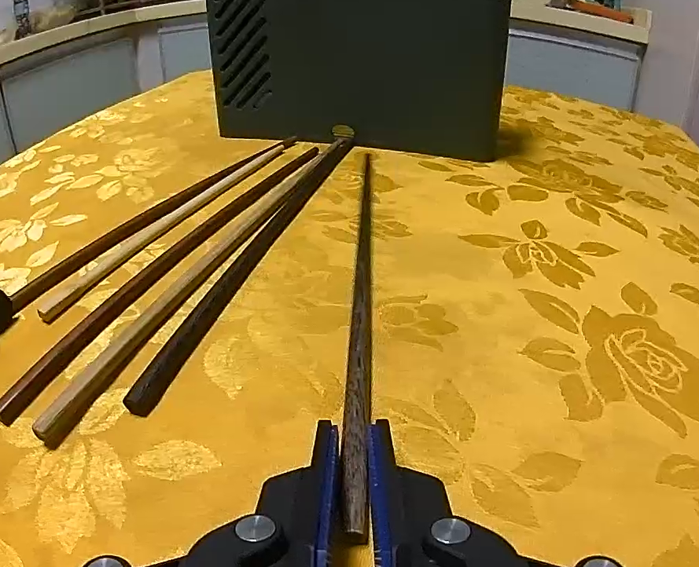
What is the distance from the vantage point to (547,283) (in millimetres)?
192

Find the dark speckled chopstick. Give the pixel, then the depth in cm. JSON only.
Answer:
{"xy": [361, 307], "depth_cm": 17.6}

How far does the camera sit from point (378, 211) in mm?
244

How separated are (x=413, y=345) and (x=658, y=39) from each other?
92.7 centimetres

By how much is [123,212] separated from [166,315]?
11.0 cm

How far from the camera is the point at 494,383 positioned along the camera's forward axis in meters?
0.147

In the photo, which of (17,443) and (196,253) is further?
(196,253)

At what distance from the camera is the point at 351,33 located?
28.1 cm

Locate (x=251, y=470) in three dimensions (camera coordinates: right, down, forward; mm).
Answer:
(-27, 50, 121)

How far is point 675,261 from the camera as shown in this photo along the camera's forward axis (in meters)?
0.212

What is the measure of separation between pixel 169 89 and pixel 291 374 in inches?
20.31

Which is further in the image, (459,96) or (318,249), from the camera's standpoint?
(459,96)

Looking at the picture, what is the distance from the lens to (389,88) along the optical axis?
0.297 metres

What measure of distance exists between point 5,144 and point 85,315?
846mm

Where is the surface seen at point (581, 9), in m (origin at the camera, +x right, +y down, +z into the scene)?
(0.497, -0.607, 0.841)

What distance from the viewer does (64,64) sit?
84.1 centimetres

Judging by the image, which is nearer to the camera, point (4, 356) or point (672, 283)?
point (4, 356)

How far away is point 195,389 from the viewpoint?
145mm
